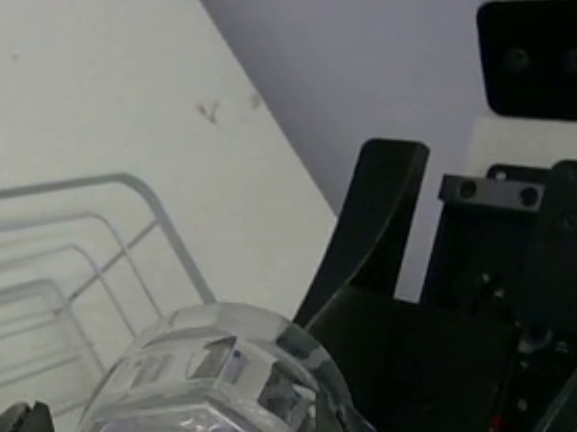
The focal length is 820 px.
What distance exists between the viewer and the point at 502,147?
0.283 meters

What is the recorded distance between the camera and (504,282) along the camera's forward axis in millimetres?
268

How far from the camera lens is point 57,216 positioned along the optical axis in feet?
1.950

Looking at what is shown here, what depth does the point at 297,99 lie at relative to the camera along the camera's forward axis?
0.912 meters

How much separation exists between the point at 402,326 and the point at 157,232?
413 millimetres

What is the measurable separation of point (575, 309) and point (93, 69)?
56.4cm

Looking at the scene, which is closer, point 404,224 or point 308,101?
point 404,224

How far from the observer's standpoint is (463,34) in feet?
2.631

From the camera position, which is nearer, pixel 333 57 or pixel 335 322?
pixel 335 322

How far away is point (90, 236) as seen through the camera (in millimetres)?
604

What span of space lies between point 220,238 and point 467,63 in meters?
0.293

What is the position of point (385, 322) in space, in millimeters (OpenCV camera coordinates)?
(31, 34, 260)

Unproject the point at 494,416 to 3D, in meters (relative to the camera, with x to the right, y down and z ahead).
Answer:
(0.062, 0.061, 0.246)

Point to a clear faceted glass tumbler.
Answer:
[214,397]

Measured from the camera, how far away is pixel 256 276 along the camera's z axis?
27.89 inches

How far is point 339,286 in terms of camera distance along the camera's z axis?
0.799 feet

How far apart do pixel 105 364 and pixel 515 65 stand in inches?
14.48

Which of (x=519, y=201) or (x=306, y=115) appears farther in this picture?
(x=306, y=115)
